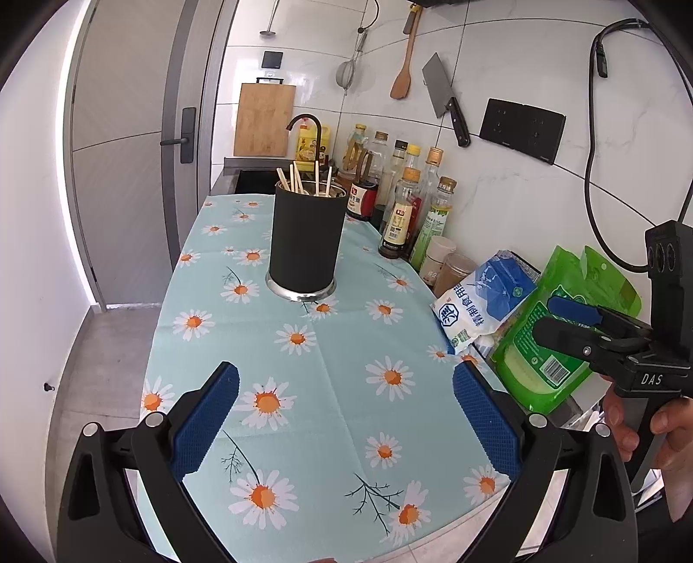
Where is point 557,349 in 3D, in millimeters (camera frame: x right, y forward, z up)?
(125, 121, -36)

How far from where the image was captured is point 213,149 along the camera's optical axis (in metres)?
1.021

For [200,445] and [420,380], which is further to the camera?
[420,380]

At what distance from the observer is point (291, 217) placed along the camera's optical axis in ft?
1.123

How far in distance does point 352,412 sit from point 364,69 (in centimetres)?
117.8

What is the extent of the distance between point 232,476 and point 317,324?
235 mm

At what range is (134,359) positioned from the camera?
1096 millimetres

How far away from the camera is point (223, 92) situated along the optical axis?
0.859 meters

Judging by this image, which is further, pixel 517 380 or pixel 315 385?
pixel 517 380

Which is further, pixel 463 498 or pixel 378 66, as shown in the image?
pixel 378 66

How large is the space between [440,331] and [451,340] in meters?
0.029

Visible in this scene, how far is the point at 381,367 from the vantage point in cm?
33.2

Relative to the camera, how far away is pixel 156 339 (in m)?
0.283

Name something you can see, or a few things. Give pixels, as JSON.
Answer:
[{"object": "wall tiles", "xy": [511, 78]}, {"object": "grey door", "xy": [125, 143]}]

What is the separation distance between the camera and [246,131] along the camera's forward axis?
39.37 inches

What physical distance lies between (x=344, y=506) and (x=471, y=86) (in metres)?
0.703

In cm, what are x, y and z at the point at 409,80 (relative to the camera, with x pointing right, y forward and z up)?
(17.5, 57.4, 59.5)

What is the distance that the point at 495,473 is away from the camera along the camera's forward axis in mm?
219
